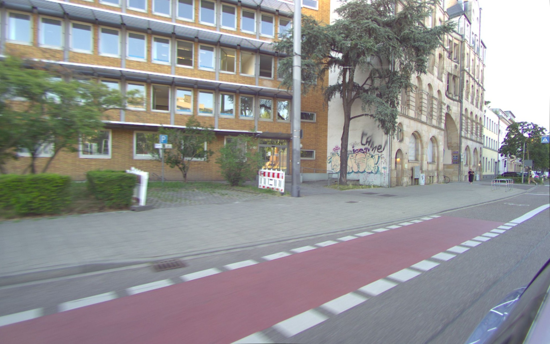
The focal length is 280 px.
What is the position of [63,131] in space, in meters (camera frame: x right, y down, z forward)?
(-6.64, -1.15, 9.09)

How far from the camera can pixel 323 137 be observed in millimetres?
24432

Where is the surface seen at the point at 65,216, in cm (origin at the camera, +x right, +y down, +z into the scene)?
(-523, 116, 724)

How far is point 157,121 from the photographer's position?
18925mm

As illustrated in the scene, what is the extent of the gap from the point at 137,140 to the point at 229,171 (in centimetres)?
1043

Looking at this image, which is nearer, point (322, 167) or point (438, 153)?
point (322, 167)

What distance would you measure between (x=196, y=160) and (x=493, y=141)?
5343cm

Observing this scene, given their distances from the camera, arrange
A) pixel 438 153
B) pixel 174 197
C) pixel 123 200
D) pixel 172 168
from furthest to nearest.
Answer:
pixel 438 153 > pixel 172 168 > pixel 174 197 > pixel 123 200

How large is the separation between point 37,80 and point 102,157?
40.9 ft

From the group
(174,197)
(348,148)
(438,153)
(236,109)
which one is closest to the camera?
(174,197)

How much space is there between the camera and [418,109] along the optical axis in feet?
79.7

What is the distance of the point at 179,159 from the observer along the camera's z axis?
1672 centimetres

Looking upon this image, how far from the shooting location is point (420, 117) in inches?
960

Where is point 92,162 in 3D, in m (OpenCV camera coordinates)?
(-11.12, -0.36, 17.74)

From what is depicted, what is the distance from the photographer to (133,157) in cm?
1863

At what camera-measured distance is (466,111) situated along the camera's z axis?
35639 millimetres

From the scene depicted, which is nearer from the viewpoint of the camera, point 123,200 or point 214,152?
point 123,200

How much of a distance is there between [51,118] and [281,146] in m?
15.7

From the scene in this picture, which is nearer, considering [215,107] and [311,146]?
[215,107]

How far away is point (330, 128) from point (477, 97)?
28249 mm

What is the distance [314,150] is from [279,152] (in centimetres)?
356

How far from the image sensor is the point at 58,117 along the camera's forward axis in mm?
8917

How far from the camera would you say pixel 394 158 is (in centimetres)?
2109
